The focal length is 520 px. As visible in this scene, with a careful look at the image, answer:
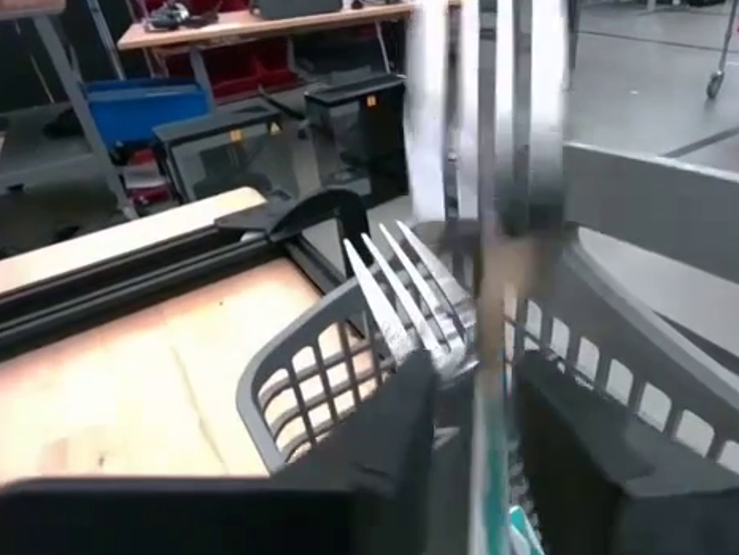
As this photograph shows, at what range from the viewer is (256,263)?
0.485 metres

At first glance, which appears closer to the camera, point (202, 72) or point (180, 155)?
point (180, 155)

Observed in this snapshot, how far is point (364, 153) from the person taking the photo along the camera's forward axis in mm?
2361

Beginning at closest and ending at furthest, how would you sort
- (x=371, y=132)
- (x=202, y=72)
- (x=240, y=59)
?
(x=371, y=132) < (x=202, y=72) < (x=240, y=59)

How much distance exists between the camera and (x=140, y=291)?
448mm

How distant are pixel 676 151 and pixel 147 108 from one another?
261.0 centimetres

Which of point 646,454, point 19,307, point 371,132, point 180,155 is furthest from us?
point 371,132

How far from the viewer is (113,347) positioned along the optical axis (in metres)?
0.416

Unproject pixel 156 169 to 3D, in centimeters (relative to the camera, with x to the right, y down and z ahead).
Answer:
(-103.3, -53.1, 264.2)

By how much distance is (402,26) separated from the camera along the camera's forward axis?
3.029m

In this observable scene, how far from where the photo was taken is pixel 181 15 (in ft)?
8.731

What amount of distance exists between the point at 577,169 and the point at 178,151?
6.813ft

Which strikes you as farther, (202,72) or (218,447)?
(202,72)

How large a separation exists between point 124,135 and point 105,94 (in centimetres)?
22.1

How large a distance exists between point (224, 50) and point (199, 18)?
1.734 feet

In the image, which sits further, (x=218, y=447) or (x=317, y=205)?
(x=317, y=205)

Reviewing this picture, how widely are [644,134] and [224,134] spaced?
2.214 meters

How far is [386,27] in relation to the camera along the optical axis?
3059 mm

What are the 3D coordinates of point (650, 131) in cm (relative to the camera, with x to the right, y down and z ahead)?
(160.2, -83.4, 275.5)

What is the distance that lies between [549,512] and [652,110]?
3578 millimetres

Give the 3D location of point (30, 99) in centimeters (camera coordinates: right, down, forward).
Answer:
(-215.6, -114.3, 353.1)

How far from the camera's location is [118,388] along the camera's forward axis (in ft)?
1.233

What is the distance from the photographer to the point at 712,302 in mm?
1548
